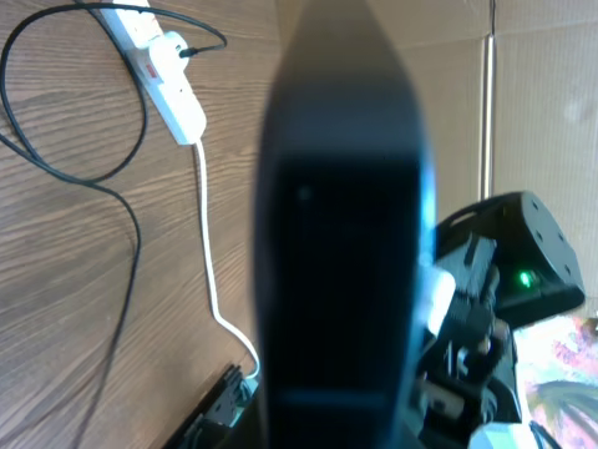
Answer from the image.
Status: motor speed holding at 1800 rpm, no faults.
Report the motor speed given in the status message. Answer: 1800 rpm
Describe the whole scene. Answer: A wood-grain surface on the left holds a white power strip with a plug in it, a white cord and a looping black cable. A dark, out-of-focus object close to the camera blocks the centre. On the right, black machinery with a green light stands in front of a tan, cardboard-like wall, with a colourful pink and green patterned area at the lower edge.
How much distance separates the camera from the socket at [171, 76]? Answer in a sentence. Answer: In camera coordinates, the socket at [171, 76] has a depth of 520 millimeters.
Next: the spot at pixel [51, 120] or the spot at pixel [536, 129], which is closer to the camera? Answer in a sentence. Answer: Of the spot at pixel [51, 120] and the spot at pixel [536, 129], the one in front from the camera's view is the spot at pixel [51, 120].
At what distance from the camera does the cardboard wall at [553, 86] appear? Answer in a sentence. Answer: The picture puts the cardboard wall at [553, 86] at a depth of 777 millimeters.
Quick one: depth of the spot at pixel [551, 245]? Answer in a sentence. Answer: From the lens, the spot at pixel [551, 245] is about 217 millimeters away.
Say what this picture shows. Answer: A blurry dark object fills the middle of a view of a wood-grain surface with cables, a white power strip and black robotic-looking equipment beside a cardboard-like wall.
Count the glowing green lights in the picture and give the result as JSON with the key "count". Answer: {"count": 1}
